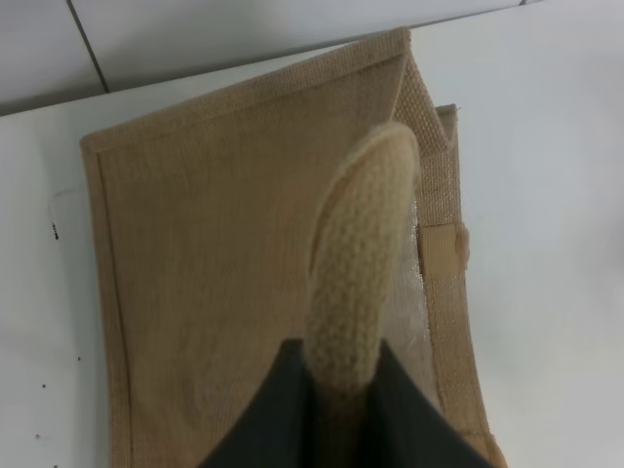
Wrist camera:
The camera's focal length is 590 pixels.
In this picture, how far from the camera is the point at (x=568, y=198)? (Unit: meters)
0.392
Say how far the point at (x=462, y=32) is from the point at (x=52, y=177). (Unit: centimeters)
28.8
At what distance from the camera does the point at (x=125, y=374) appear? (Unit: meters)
0.352
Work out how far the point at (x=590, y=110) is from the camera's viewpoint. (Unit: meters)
0.408
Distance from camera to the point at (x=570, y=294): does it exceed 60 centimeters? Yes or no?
no
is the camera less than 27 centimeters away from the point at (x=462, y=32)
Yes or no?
no
